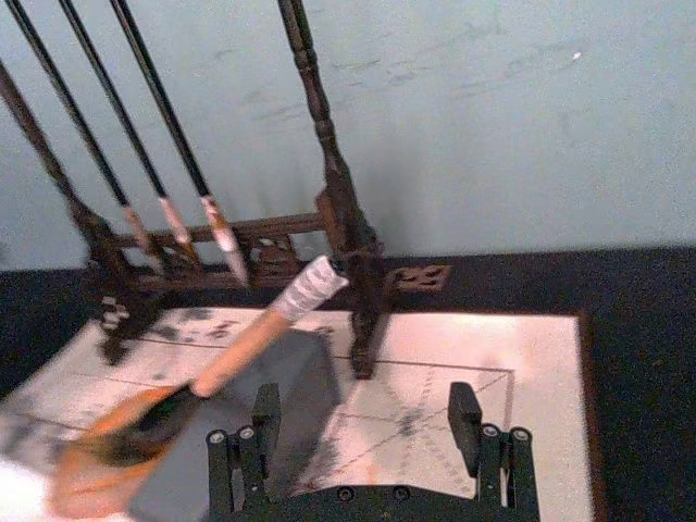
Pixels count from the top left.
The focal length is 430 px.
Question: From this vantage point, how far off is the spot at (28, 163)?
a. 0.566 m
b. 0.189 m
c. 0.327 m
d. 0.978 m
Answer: a

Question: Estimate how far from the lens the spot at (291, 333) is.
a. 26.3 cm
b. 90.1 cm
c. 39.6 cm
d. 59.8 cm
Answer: a

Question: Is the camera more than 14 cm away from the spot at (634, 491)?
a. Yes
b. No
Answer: a

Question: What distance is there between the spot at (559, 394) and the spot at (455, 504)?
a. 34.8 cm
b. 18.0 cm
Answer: b

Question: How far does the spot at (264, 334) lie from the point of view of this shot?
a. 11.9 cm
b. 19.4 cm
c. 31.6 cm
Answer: b

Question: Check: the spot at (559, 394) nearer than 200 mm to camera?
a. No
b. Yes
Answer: a

